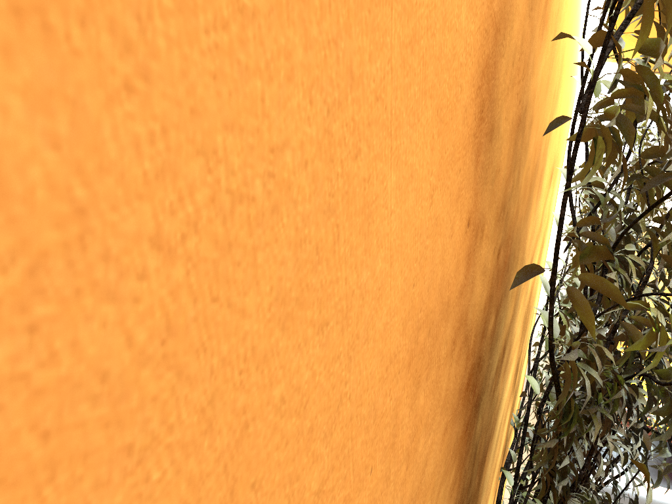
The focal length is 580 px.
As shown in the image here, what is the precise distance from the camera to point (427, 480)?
796 mm

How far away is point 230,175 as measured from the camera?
0.23 metres

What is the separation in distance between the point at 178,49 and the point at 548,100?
5.19 ft

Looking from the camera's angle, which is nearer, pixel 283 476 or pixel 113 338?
pixel 113 338

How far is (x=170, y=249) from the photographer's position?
0.21m

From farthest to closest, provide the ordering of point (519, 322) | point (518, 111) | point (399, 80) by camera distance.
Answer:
1. point (519, 322)
2. point (518, 111)
3. point (399, 80)

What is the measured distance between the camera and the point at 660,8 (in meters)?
1.23

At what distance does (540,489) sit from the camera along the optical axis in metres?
1.39

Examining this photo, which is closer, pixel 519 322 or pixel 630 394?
pixel 630 394

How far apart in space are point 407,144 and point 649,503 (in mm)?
642

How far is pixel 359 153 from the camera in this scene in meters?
0.36

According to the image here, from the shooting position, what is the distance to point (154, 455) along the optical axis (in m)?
0.22

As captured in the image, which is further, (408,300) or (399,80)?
(408,300)

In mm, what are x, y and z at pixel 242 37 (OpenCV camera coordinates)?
(-36, -84, 226)

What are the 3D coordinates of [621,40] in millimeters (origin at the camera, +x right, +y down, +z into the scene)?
(540, -400, 1100)

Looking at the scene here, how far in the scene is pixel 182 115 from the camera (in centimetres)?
20

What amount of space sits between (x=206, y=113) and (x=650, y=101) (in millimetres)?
661

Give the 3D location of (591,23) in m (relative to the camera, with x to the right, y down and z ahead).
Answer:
(2.91, -2.61, 6.63)

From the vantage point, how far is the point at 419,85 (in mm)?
454

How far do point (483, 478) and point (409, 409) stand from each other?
122cm

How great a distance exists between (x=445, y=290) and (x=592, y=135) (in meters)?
0.35

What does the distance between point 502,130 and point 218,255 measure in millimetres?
757

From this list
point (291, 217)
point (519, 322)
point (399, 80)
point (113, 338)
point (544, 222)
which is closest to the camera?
point (113, 338)
